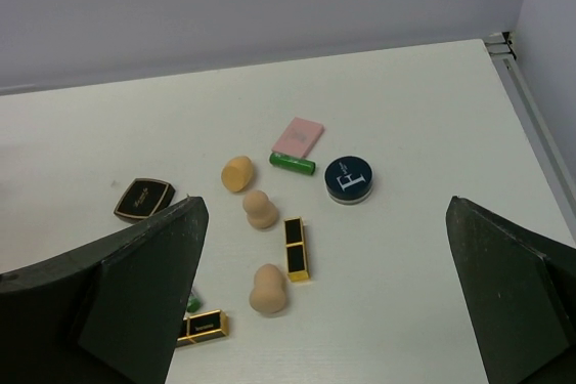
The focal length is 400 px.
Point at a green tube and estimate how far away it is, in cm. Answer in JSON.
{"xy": [297, 165], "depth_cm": 57.0}
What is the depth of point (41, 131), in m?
0.722
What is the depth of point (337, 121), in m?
0.634
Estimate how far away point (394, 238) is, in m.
0.491
